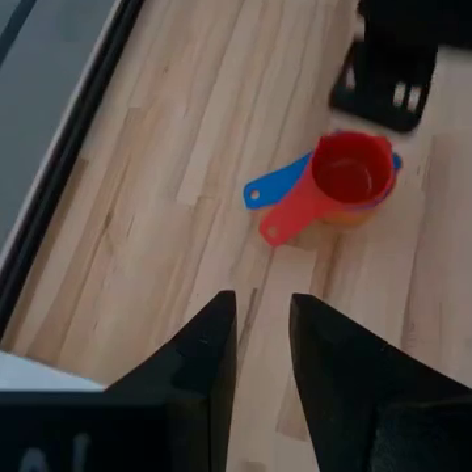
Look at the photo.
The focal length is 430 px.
What is the depth value of the red cup at (346,182) in cm?
43.0 centimetres

How far do the fingertips need to slide left or right to match up with the red cup at (346,182) in cm?
right 10.6 centimetres

